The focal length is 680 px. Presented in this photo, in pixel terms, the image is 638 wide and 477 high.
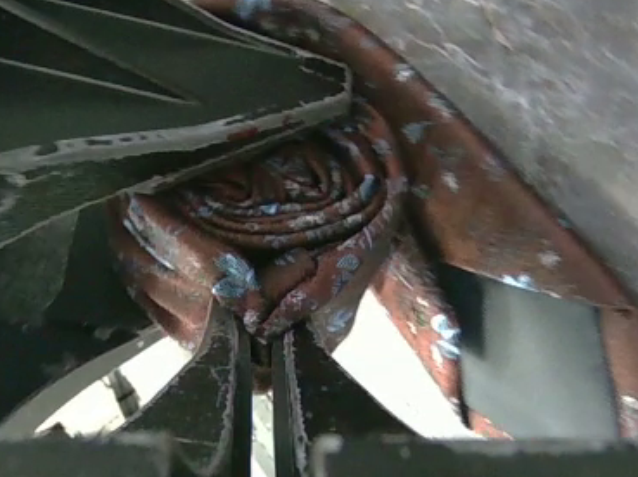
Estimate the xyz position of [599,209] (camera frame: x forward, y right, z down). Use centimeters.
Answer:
(11.7, 4.7, -0.5)

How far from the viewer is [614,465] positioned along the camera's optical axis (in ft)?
0.11

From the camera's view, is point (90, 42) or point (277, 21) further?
point (277, 21)

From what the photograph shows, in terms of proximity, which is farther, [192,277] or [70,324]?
[70,324]

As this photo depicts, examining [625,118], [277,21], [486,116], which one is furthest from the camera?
[277,21]

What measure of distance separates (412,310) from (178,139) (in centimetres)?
7.1

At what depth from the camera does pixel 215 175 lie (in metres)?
0.13

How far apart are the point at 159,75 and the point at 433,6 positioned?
0.170ft

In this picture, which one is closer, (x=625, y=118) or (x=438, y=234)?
(x=625, y=118)

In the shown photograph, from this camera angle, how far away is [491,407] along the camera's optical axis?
0.15 meters

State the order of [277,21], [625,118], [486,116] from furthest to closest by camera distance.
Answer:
1. [277,21]
2. [486,116]
3. [625,118]

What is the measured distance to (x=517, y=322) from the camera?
0.14m

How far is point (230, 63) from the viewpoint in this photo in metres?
0.13

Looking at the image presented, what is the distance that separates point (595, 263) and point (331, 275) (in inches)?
1.80

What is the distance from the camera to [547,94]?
11.3 cm

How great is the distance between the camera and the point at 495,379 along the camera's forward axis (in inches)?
5.85

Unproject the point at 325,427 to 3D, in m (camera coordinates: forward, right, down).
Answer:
(0.081, 0.001, 0.022)

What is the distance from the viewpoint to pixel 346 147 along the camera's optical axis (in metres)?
0.14

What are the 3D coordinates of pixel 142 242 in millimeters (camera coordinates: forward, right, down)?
(136, -36, 1)

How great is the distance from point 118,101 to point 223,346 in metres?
0.05

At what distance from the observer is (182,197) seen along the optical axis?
131 millimetres

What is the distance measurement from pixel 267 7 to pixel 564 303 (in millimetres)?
87

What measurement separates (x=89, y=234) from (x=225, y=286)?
65mm
